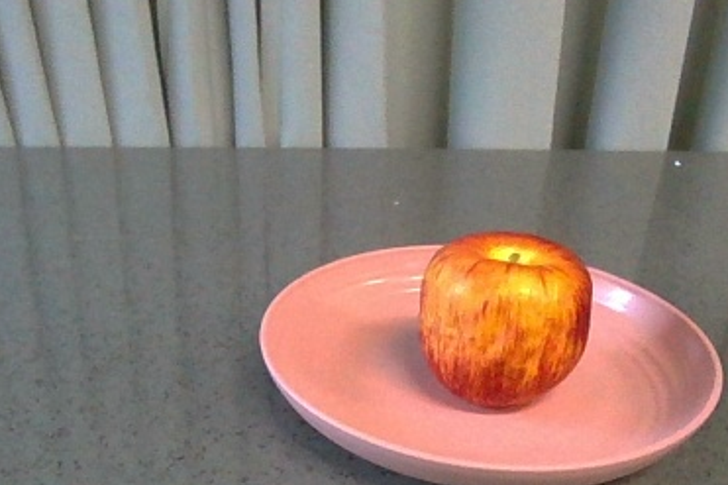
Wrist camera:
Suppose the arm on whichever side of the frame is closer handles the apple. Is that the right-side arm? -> Yes.
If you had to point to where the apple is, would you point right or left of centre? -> Right.
